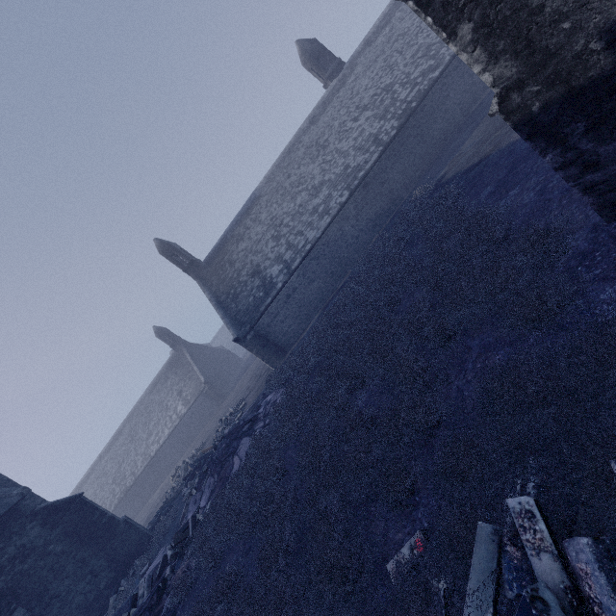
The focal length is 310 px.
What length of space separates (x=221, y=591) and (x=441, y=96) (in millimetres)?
24195

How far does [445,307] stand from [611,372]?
333 cm

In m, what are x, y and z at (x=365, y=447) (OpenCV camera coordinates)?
(0.97, 2.35, 5.21)

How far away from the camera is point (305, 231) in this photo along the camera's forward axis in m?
19.9

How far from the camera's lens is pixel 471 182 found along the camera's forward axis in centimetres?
1017

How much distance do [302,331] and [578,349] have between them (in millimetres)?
17287

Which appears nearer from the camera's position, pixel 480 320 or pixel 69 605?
pixel 480 320

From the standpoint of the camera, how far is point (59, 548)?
48.3 ft

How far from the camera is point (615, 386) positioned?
2586 mm

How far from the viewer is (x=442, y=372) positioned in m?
4.85

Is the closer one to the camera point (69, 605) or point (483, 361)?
point (483, 361)

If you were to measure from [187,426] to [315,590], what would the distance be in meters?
37.9

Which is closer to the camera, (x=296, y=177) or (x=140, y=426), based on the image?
(x=296, y=177)

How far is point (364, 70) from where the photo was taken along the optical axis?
74.5ft

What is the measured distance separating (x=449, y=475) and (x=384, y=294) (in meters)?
6.58

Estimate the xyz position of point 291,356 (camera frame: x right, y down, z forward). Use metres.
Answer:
(-0.85, 2.45, 15.51)

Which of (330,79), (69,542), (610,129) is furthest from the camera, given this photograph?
(330,79)

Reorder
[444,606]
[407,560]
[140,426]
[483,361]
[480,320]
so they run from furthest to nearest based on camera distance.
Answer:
1. [140,426]
2. [480,320]
3. [483,361]
4. [407,560]
5. [444,606]

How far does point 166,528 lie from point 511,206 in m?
21.6

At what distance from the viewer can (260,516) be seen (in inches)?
282

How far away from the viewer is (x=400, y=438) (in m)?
4.46

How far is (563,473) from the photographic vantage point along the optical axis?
2398 mm

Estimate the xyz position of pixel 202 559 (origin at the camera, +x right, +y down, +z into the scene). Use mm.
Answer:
(-2820, 6735, 8242)
